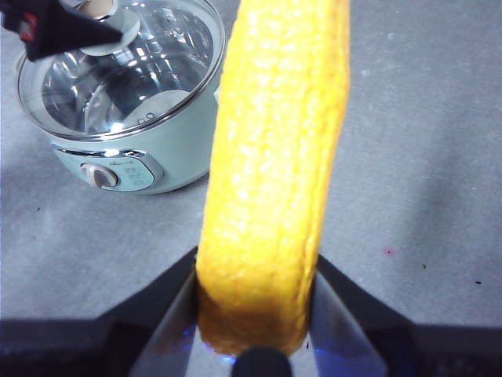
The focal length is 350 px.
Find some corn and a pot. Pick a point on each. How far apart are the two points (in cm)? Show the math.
Corn: pixel (275, 166), depth ≈ 10.9 cm
Pot: pixel (130, 118), depth ≈ 51.8 cm
Gap across the image ≈ 21.2 cm
Depth gap = 51.8 - 10.9 = 40.9 cm
Distance = √(gap across the image² + depth gap²) = √(21.2² + 40.9²) = 46.1 cm
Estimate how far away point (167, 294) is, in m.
0.10
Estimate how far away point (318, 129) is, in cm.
10.7
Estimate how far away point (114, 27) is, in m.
0.36
